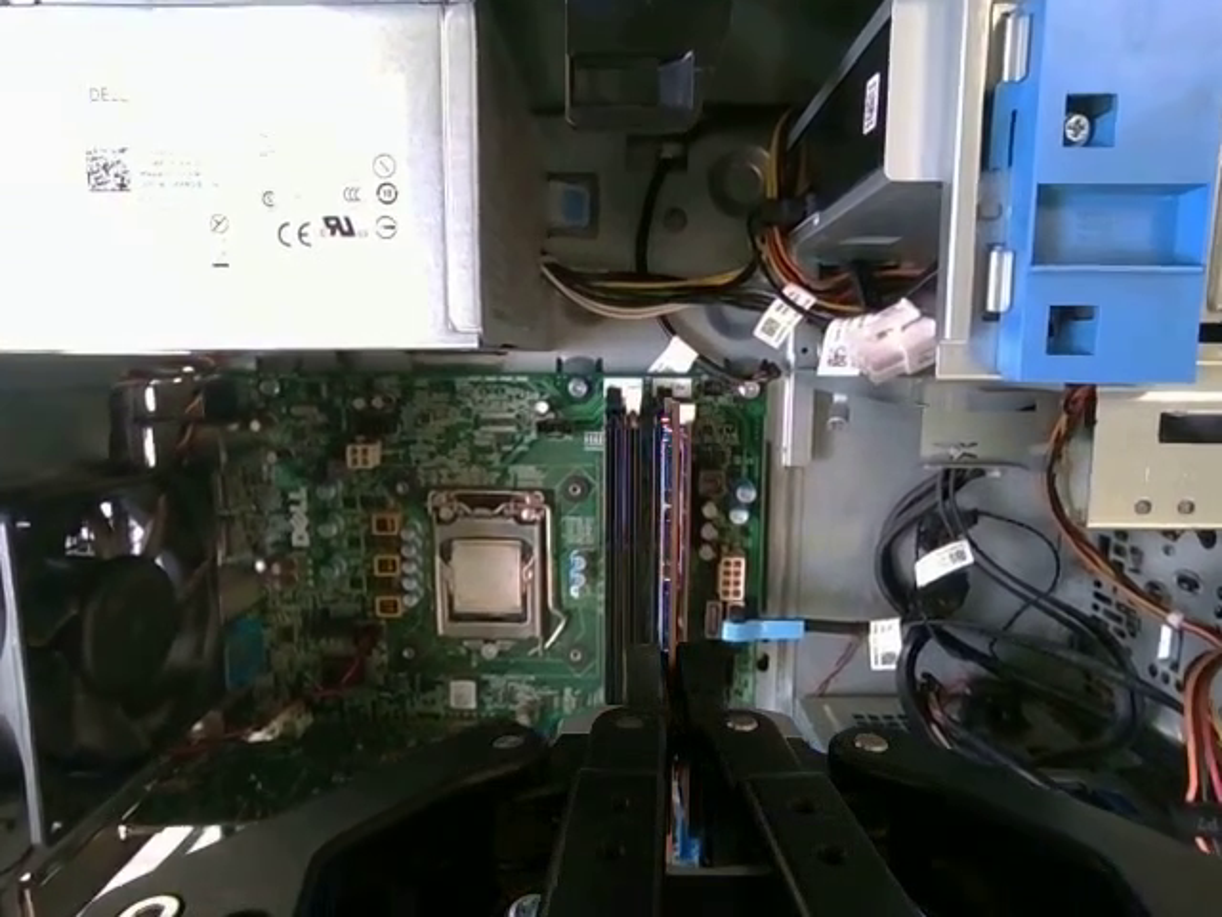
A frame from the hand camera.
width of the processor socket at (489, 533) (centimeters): 4.9
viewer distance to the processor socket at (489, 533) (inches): 12.9
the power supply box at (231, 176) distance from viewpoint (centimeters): 17.3
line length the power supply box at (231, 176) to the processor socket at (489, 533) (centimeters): 18.5
